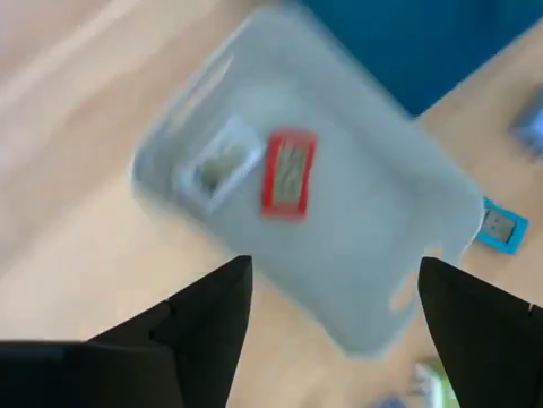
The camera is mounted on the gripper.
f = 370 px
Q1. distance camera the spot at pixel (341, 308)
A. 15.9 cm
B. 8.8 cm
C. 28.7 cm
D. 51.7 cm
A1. C

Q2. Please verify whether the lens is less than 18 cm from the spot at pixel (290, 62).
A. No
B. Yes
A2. A

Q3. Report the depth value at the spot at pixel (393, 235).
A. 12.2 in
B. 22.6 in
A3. A

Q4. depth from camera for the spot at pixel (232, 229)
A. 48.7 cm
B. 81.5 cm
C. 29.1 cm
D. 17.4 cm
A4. C

